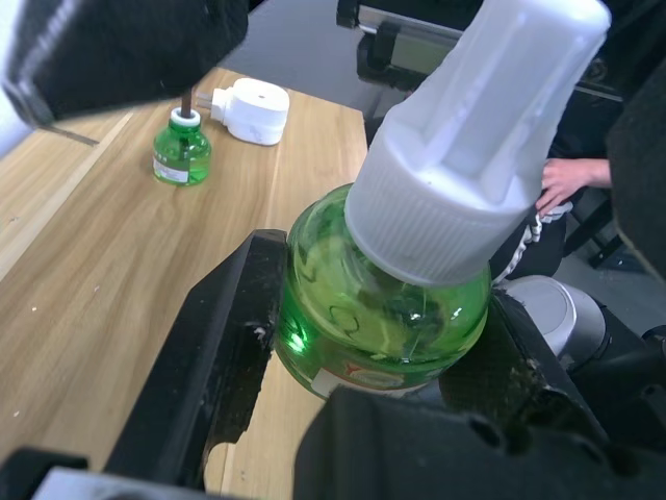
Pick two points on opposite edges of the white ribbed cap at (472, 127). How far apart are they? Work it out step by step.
Physical span ≈ 2.3 cm
Edge pixels: (408, 98), (544, 161)
Span in pixels = √((544 − 408)² + (161 − 98)²) = 150 px
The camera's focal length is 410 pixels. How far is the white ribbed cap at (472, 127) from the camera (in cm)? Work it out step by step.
Distance from the camera = focal length × physical span ÷ span in pixels = 410 × 2.3 ÷ 150 = 6.3 cm
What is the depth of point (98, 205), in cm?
30.6
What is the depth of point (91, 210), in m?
0.301
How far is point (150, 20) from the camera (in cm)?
7.8
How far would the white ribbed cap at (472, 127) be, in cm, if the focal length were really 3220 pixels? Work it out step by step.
Distance from the camera = focal length × physical span ÷ span in pixels = 3220 × 2.3 ÷ 150 = 49.4 cm
